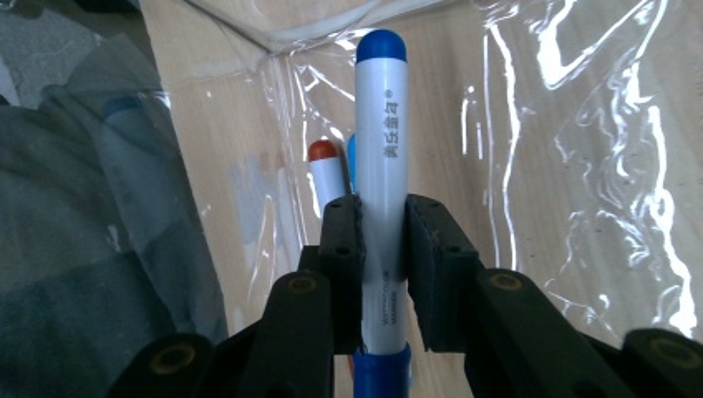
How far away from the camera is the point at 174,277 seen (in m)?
0.229

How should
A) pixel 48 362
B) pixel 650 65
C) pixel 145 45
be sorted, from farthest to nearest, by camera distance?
pixel 145 45 > pixel 48 362 > pixel 650 65

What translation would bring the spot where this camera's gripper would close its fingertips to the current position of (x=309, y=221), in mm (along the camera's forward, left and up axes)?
(84, 31, -6)

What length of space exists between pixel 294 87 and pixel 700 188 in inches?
7.68

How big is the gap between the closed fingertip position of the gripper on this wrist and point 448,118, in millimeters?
88

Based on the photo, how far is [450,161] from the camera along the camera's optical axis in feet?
0.586

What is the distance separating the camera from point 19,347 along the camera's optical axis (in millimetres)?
188

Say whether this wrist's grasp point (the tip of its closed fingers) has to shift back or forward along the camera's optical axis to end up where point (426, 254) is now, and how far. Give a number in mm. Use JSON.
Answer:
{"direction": "back", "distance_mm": 31}

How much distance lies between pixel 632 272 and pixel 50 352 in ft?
0.992

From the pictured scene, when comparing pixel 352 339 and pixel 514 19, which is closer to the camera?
pixel 352 339

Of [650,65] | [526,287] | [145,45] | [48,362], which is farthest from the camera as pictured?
[145,45]

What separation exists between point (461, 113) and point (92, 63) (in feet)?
0.934

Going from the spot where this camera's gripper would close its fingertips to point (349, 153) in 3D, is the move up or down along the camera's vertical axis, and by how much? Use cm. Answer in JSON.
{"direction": "up", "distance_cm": 2.9}

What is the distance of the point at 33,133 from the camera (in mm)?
238

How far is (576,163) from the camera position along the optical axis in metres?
0.168

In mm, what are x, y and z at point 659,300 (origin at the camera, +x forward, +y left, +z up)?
(169, -145, -48)

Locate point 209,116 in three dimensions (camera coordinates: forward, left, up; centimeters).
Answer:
(20.0, 7.9, 4.6)

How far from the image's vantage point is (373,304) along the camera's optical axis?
10.1 centimetres

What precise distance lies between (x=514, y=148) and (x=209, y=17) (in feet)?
0.565

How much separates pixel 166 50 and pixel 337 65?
9.9 cm

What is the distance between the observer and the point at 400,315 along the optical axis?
0.103 m

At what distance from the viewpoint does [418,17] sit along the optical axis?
172 millimetres

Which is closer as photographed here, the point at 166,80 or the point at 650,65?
the point at 650,65

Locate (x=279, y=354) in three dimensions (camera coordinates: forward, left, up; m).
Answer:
(0.053, 0.011, -0.023)

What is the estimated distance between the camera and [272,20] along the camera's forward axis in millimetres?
187

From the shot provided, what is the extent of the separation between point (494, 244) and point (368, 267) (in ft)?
0.335
